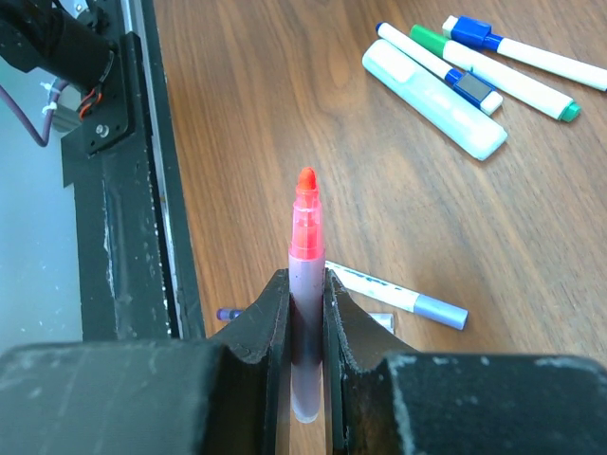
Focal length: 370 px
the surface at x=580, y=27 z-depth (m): 0.225
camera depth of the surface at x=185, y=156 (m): 0.356
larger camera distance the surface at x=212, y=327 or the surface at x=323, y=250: surface at x=212, y=327
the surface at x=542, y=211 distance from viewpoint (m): 0.218
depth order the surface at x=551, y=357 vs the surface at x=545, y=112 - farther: surface at x=545, y=112
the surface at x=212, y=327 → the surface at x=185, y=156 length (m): 0.163
